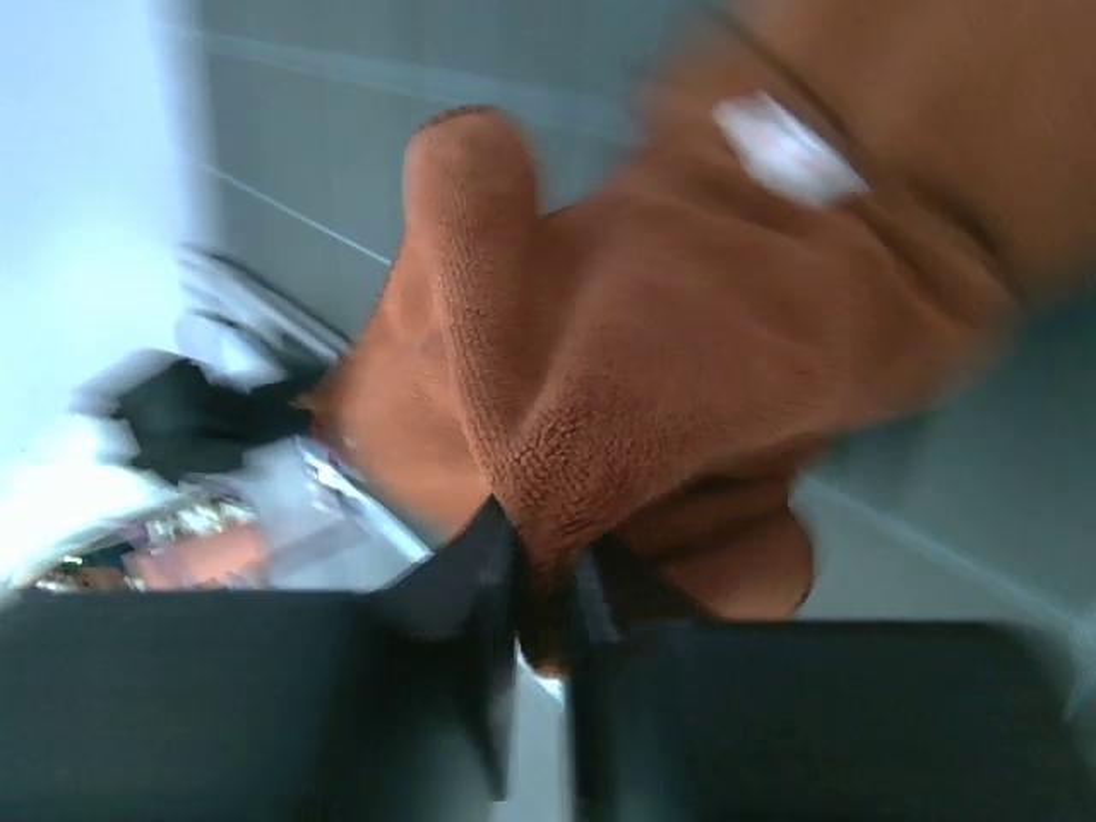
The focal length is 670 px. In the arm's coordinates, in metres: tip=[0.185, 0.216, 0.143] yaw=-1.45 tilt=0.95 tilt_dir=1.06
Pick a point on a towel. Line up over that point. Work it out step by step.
Towel: at (629, 363)
Going straight down, the gripper lands at: (839, 368)
Error right in the image ≈ 0.025 m, ignoring height (the point only appears left of the landing spot because of the viewpoint)
Error up in the image ≈ 0.035 m
Image right, in the arm's axes = (cos(yaw), sin(yaw)) = (cos(-1.45), sin(-1.45)) = (0.121, -0.993)
Image up, in the arm's axes = (-sin(yaw), cos(yaw)) = (0.993, 0.121)
Move = error right * image right + error up * image up = 0.025 * (0.121, -0.993) + 0.035 * (0.993, 0.121) = (0.038, -0.021) m
New position = tip + move = (0.185, 0.216) + (0.038, -0.021) = (0.223, 0.195) m
Distance to move = sqrt(0.038^2 + (-0.021)^2) = 0.043 m
Lined up before moving (within 0.02 m)? 0.043 >= 0.02, so no
